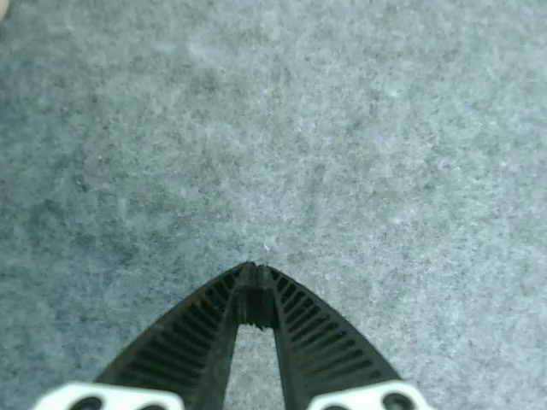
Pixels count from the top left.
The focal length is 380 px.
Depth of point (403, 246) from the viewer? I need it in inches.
5.6
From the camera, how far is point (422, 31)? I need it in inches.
6.0
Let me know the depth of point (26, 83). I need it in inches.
5.2
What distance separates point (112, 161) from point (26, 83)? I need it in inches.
1.6
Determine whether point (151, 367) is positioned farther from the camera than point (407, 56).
No.
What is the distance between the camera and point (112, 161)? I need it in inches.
5.2
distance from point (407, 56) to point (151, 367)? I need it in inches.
5.4
